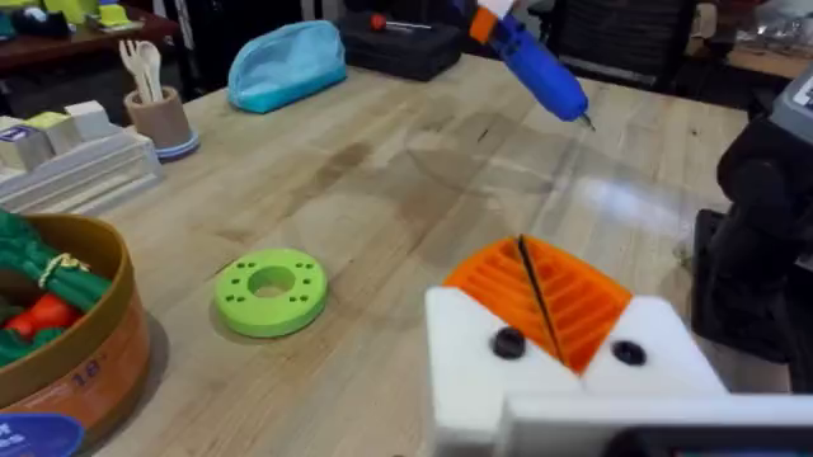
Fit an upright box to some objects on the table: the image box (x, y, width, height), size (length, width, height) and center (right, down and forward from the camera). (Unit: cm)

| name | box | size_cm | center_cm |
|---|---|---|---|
| green ring | [215, 249, 113, 89] | [8.3, 8.2, 2.0] | [-10.8, 5.5, 37.6] |

